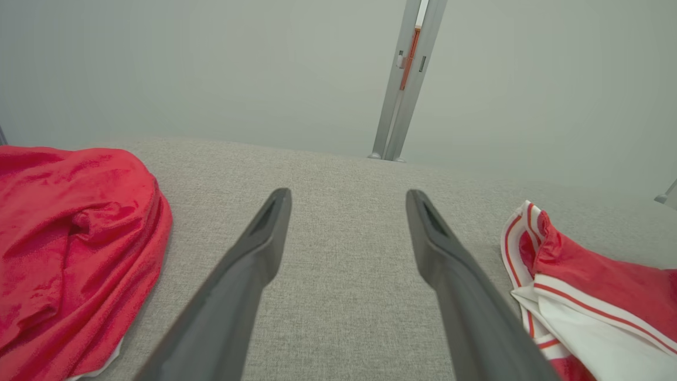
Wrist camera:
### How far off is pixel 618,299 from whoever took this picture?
Somewhere near 22.7 centimetres.

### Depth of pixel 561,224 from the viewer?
36.7 centimetres, roughly.

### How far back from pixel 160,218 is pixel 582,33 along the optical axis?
38.7 centimetres.

